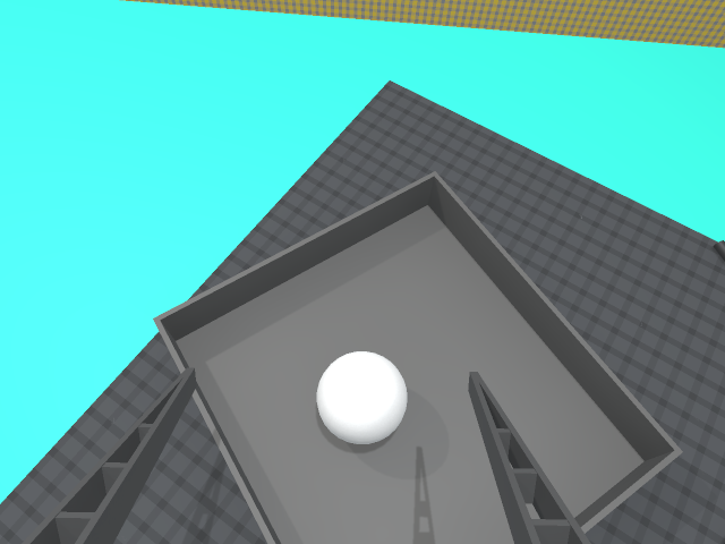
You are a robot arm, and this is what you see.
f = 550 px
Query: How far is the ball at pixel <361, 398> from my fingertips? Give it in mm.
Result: 60 millimeters
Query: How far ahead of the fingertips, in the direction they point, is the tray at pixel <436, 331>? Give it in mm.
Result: 108 millimeters
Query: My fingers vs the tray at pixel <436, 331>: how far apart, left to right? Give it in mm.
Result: 46 millimeters to the right
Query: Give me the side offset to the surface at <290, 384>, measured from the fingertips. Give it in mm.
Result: 26 millimeters to the left
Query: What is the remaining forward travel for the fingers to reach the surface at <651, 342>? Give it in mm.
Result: 111 millimeters
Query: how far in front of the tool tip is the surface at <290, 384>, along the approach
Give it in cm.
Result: 8.5 centimeters
